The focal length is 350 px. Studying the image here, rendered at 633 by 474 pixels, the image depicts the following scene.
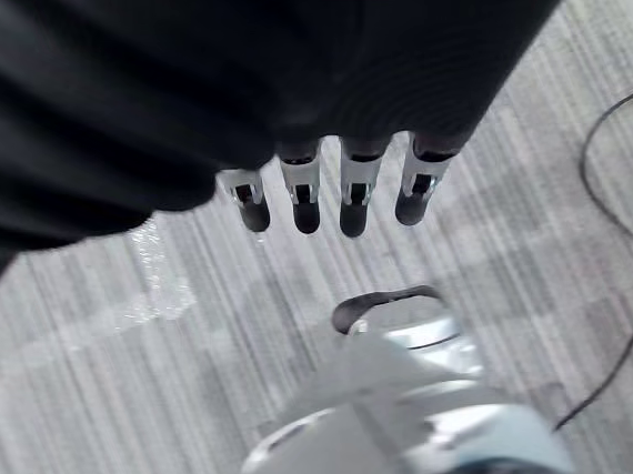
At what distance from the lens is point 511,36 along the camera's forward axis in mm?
70

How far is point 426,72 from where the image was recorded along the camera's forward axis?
75 millimetres

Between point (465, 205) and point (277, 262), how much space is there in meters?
0.320

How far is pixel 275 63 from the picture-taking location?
0.211 ft

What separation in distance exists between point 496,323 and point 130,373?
677 mm

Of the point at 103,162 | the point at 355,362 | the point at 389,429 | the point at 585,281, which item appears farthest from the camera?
the point at 585,281

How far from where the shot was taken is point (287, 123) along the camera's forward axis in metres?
0.080

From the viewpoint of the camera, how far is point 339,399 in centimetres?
21.4

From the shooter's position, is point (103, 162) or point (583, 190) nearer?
point (103, 162)

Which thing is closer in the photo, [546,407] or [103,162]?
[103,162]

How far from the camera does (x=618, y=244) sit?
0.544m

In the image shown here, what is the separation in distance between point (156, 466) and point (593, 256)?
86.1 cm

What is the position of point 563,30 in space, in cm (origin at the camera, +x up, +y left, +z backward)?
(30.3, -36.4, -55.8)

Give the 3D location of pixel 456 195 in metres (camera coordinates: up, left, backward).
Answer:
(0.064, -0.221, -0.574)

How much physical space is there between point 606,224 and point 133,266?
2.606 ft

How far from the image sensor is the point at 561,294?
0.554m

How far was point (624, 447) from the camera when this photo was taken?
54.2 cm

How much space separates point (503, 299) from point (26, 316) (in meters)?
0.927

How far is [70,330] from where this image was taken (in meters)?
0.690

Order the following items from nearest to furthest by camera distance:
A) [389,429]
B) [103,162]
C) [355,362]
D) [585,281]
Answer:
[103,162] < [389,429] < [355,362] < [585,281]

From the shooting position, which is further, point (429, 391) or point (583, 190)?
point (583, 190)

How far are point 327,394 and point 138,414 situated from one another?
622 millimetres

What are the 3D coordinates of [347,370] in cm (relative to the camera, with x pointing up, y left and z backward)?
(-9.8, -2.2, -25.3)
